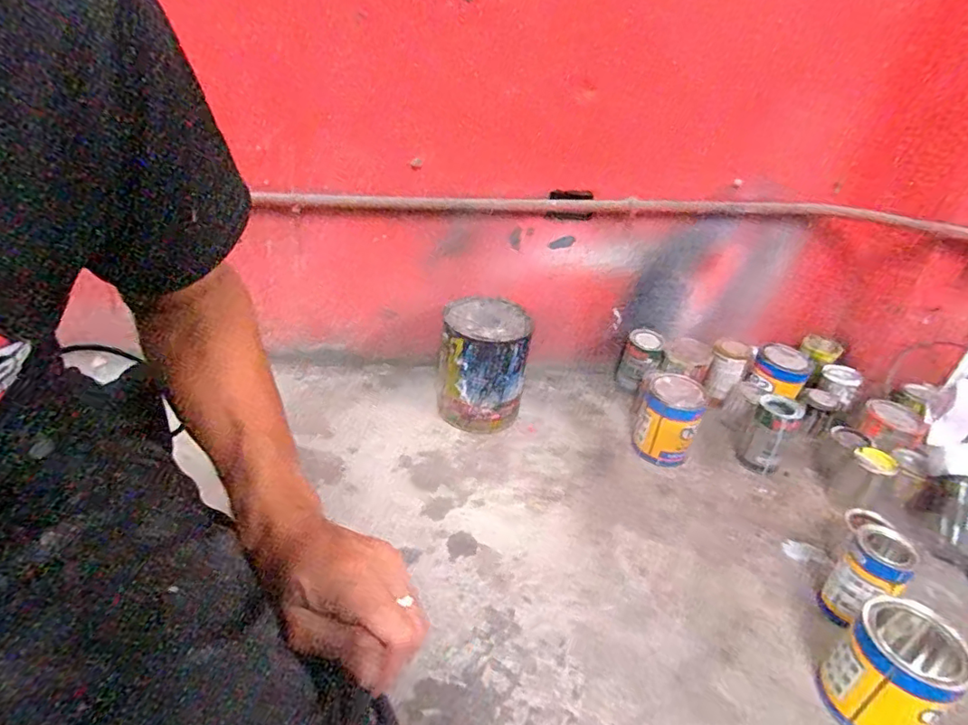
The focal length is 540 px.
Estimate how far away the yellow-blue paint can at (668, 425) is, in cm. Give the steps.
Edge pixels: (686, 375), (649, 462)
Actual span ≈ 17.5 cm
Span in the image = √((686 - 649)² + (462 - 375)²) = 95 px
Distance from the camera = focal length × actual span / span in the image = 540 × 17.5 / 95 = 99.5 cm
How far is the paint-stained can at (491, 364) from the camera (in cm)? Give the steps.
Edge pixels: (485, 297), (485, 432)
Actual span ≈ 26.2 cm
Span in the image = 432 - 297 = 135 px
Distance from the camera = focal length × actual span / span in the image = 540 × 26.2 / 135 = 104.8 cm
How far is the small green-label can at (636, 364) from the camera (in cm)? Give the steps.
Edge pixels: (651, 329), (629, 392)
Actual span ≈ 14.4 cm
Span in the image = √((651 - 629)² + (392 - 329)²) = 67 px
Distance from the camera = focal length × actual span / span in the image = 540 × 14.4 / 67 = 116.1 cm
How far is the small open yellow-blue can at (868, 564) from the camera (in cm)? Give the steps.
Edge pixels: (894, 529), (843, 626)
Actual span ≈ 15.0 cm
Span in the image = √((894 - 843)² + (626 - 529)²) = 110 px
Distance from the camera = focal length × actual span / span in the image = 540 × 15.0 / 110 = 73.6 cm
